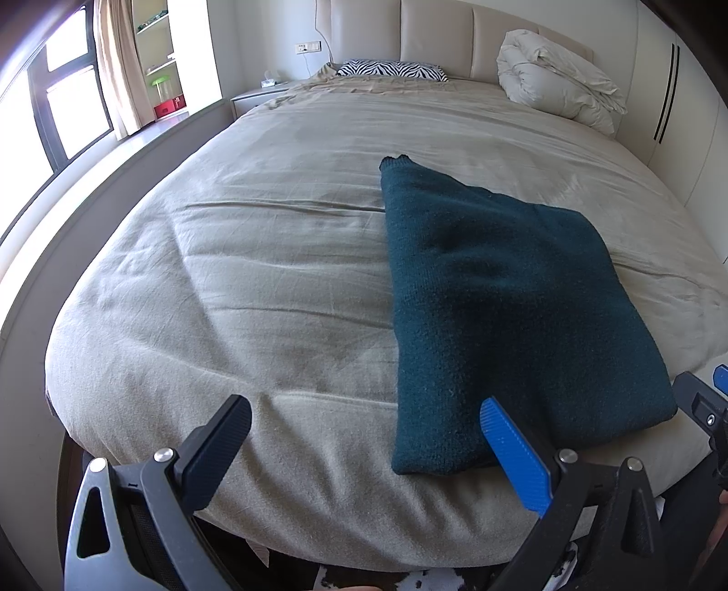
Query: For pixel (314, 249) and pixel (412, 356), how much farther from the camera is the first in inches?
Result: Approximately 4.2 inches.
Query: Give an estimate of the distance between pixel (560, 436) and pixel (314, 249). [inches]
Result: Approximately 8.8 inches.
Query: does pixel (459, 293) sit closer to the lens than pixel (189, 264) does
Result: Yes.
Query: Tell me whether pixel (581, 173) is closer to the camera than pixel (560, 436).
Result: No.
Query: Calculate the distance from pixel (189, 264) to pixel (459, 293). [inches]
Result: Approximately 9.8 inches.
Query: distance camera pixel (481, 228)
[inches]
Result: Approximately 7.0 inches.
